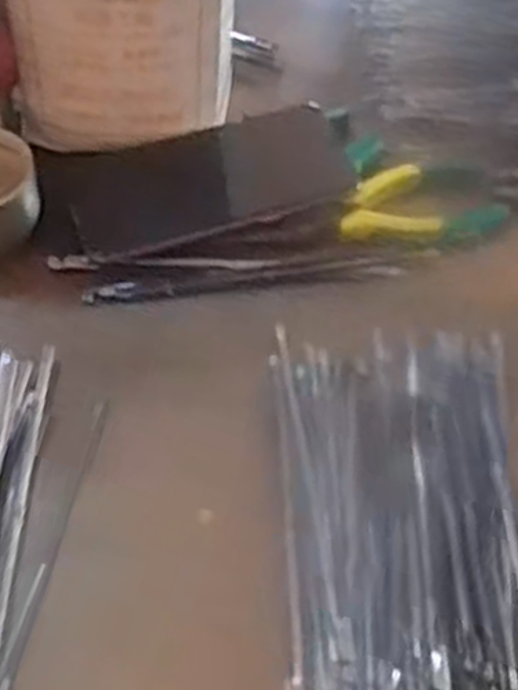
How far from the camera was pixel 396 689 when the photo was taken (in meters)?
0.431

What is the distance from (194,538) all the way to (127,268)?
163mm

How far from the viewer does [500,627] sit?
1.499 ft

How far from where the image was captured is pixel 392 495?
482 millimetres

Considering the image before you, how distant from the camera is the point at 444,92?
64.2 centimetres

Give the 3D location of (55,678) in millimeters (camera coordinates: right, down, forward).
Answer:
(-85, 140, 448)

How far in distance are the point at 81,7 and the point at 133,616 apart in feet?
0.984

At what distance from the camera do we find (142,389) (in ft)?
1.745

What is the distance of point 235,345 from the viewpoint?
0.551m

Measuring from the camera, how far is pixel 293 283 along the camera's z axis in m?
0.577

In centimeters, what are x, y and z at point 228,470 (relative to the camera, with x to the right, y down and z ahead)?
(-1.4, 5.9, 50.5)

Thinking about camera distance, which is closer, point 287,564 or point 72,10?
point 287,564

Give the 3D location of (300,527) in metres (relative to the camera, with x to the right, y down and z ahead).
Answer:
(0.018, 0.081, 0.481)

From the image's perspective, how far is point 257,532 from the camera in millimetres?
485

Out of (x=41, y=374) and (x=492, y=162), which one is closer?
(x=41, y=374)

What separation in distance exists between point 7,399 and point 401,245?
0.748ft

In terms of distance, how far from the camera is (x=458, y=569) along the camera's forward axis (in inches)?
18.20

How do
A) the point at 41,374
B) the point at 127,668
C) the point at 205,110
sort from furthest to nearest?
the point at 205,110
the point at 41,374
the point at 127,668

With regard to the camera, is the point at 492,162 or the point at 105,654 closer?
the point at 105,654

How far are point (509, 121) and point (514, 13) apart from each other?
6.5 centimetres

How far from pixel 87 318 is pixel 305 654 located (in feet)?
0.694

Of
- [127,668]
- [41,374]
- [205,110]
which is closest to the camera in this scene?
[127,668]

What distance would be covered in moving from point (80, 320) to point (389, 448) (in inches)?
6.88
